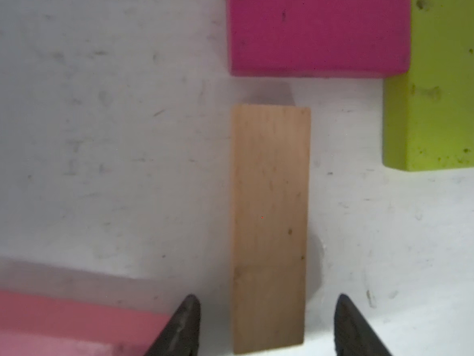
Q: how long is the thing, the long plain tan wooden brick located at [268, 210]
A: My estimate is 7.4 cm.
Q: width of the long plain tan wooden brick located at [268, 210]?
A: Probably around 2.5 cm.
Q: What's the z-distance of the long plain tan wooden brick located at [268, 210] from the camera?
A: Approximately 8.5 cm.
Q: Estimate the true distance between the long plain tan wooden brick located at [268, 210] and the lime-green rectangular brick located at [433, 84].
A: Estimated: 7.0 cm.
